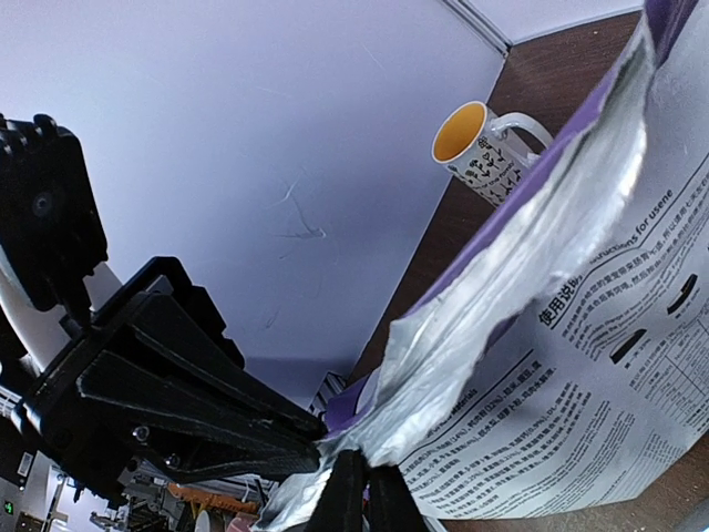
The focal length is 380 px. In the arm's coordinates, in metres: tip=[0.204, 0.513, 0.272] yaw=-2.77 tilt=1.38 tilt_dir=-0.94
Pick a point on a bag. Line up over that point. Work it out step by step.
Bag: at (620, 388)
Spot straight below the gripper: (547, 485)
Gap right in the picture ≈ 0.044 m
Gap up in the picture ≈ 0.029 m
Picture right, in the arm's axes = (cos(yaw), sin(yaw)) = (cos(-2.77), sin(-2.77)) = (-0.932, -0.363)
Picture up, in the arm's axes = (-sin(yaw), cos(yaw)) = (0.363, -0.932)
Move = gap right · picture right + gap up · picture up = 0.044 · (-0.932, -0.363) + 0.029 · (0.363, -0.932) = (-0.030, -0.043) m
Target = tip + move = (0.204, 0.513) + (-0.030, -0.043) = (0.174, 0.470) m
Distance to move = √((-0.030)² + (-0.043)²) = 0.052 m
Lined up already (within 0.02 m)? 0.052 ≥ 0.02, so no
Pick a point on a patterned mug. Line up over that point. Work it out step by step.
Patterned mug: at (476, 150)
Spot straight below the gripper: (547, 485)
Gap right in the picture ≈ 0.023 m (measured in the arm's xy plane; from this camera angle, the point appears left of the landing spot)
Gap up in the picture ≈ 0.325 m
Picture right, in the arm's axes = (cos(yaw), sin(yaw)) = (cos(-2.77), sin(-2.77)) = (-0.932, -0.363)
Picture up, in the arm's axes = (-sin(yaw), cos(yaw)) = (0.363, -0.932)
Move = gap right · picture right + gap up · picture up = 0.023 · (-0.932, -0.363) + 0.325 · (0.363, -0.932) = (0.097, -0.311) m
Target = tip + move = (0.204, 0.513) + (0.097, -0.311) = (0.301, 0.202) m
Distance to move = √(0.097² + (-0.311)²) = 0.326 m
Lined up already (within 0.02 m)? 0.326 ≥ 0.02, so no
